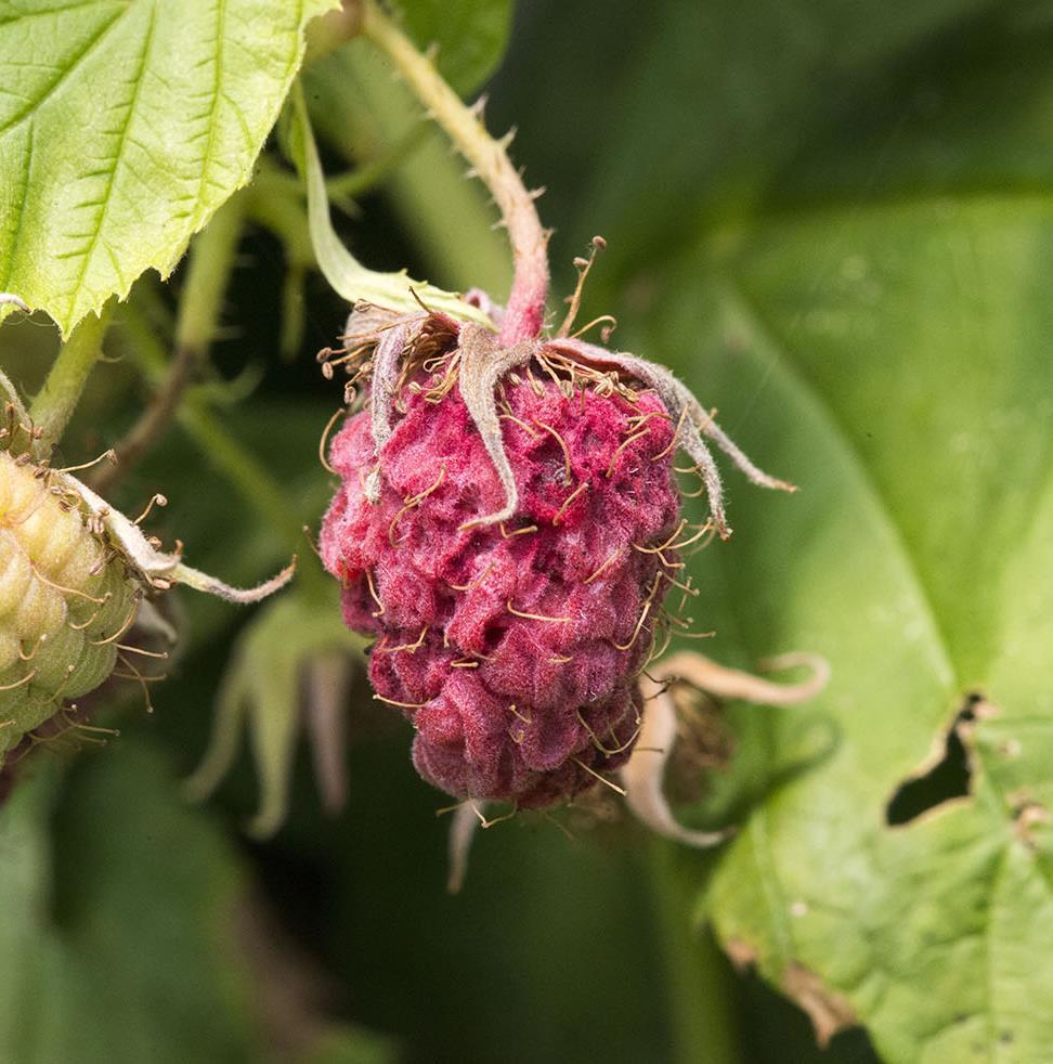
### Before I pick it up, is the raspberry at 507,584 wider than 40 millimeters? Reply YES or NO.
NO

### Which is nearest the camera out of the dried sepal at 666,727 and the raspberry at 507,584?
the raspberry

